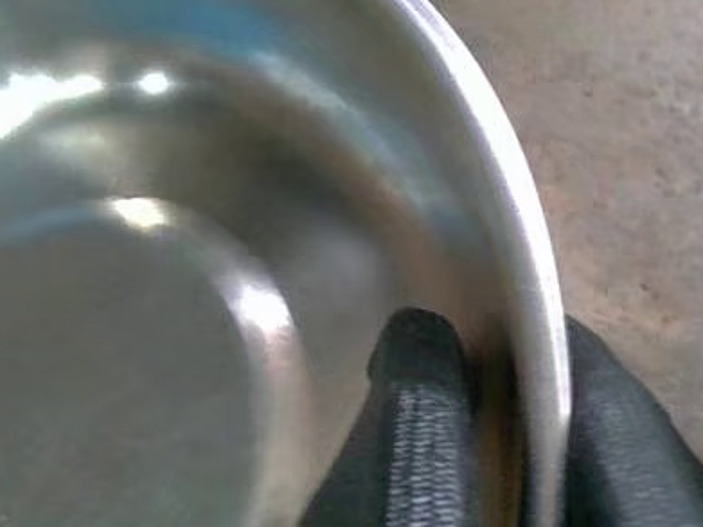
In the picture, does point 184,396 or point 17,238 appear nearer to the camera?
point 184,396

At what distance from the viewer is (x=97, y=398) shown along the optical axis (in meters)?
0.13

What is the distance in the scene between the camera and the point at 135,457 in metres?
0.12

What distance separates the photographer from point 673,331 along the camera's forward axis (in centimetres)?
10.3

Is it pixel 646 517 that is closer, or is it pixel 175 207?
pixel 646 517

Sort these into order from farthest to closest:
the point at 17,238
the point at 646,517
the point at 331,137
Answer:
1. the point at 17,238
2. the point at 331,137
3. the point at 646,517

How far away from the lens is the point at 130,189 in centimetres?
14.6

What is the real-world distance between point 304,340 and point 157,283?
3.1 cm

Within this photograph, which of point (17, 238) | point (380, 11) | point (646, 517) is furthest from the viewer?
point (17, 238)

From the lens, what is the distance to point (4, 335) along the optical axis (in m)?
0.14

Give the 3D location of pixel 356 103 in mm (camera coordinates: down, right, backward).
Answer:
(-26, 1, -122)

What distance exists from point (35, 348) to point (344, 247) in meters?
0.06

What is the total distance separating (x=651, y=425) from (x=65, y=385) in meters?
0.10

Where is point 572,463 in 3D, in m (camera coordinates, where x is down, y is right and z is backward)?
(0.019, 0.021, -0.068)

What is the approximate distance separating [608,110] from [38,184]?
4.38 inches

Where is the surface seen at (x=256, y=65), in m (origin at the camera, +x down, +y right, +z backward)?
(-0.036, -0.017, -0.134)

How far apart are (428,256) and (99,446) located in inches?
2.44

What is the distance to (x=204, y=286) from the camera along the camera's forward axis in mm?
133

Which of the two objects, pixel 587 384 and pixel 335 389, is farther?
pixel 335 389

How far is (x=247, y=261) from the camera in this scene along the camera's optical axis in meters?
0.13

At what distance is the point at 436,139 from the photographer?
0.347 feet

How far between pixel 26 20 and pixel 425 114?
0.09 metres

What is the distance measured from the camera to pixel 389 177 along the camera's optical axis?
0.12 meters
